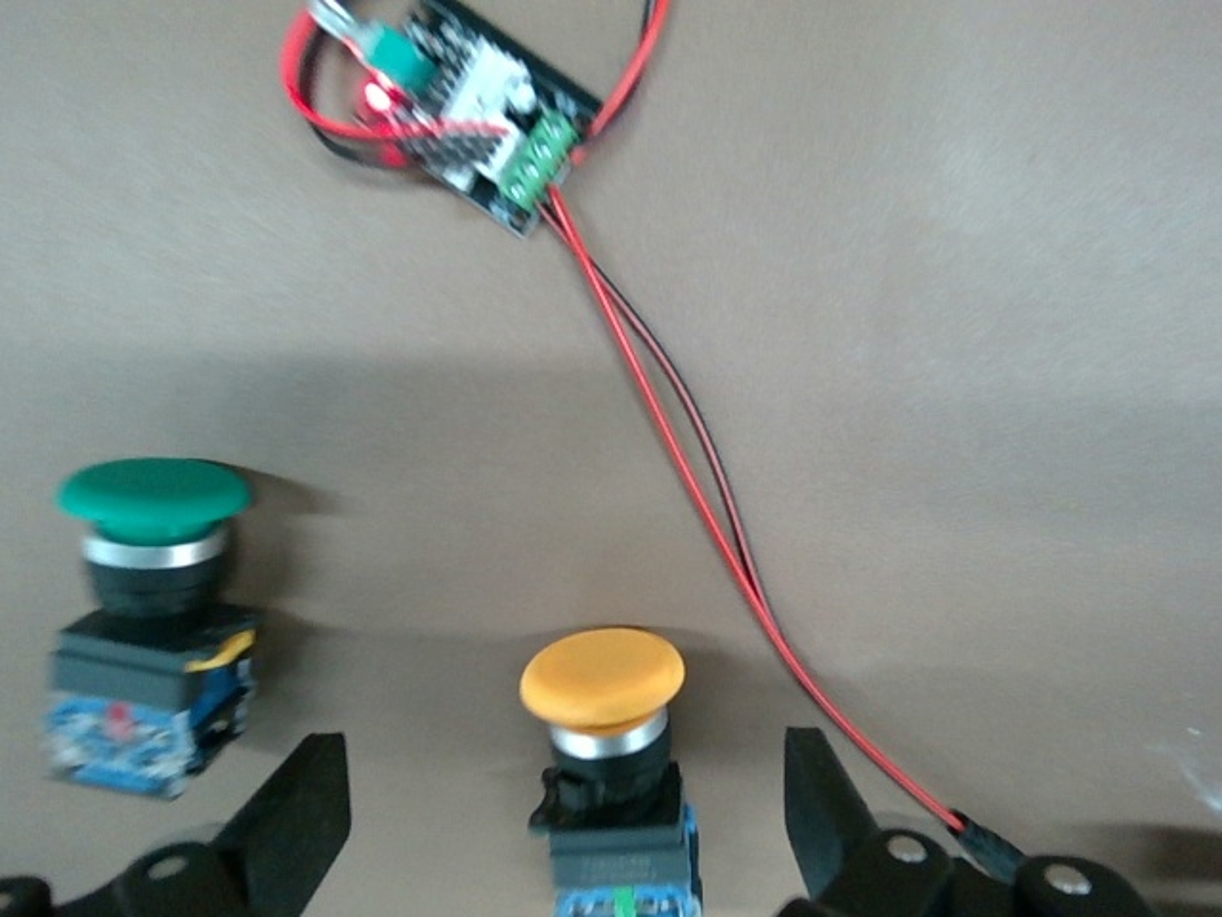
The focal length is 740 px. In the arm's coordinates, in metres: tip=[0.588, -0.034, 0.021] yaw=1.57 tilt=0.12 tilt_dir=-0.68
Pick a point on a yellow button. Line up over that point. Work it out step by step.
Yellow button: at (606, 767)
Going straight down, the gripper lands at: (573, 733)
Offset right in the image: about 0.008 m
Offset up in the image: about -0.010 m
Image right, in the arm's axes = (cos(yaw), sin(yaw)) = (cos(1.57), sin(1.57)) = (0.001, 1.000)
Image up, in the arm's axes = (-sin(yaw), cos(yaw)) = (-1.000, 0.001)
Move = offset right * image right + offset up * image up = 0.008 * (0.001, 1.000) + (-0.010) * (-1.000, 0.001) = (0.010, 0.008) m
Target = tip + move = (0.588, -0.034) + (0.010, 0.008) = (0.598, -0.026) m
Length of the move = sqrt(0.010^2 + 0.008^2) = 0.013 m
Lined up before the move (within 0.02 m)? 0.013 < 0.02, so yes
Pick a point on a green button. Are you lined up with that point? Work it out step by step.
Green button: at (151, 619)
Going straight down, the gripper lands at: (573, 733)
Offset right in the image: about -0.103 m
Offset up in the image: about 0.024 m
Image right, in the arm's axes = (cos(yaw), sin(yaw)) = (cos(1.57), sin(1.57)) = (0.001, 1.000)
Image up, in the arm's axes = (-sin(yaw), cos(yaw)) = (-1.000, 0.001)
Move = offset right * image right + offset up * image up = -0.103 * (0.001, 1.000) + 0.024 * (-1.000, 0.001) = (-0.024, -0.103) m
Target = tip + move = (0.588, -0.034) + (-0.024, -0.103) = (0.564, -0.137) m
Length of the move = sqrt((-0.024)^2 + (-0.103)^2) = 0.106 m
Lined up (within 0.02 m)? 0.106 >= 0.02, so no
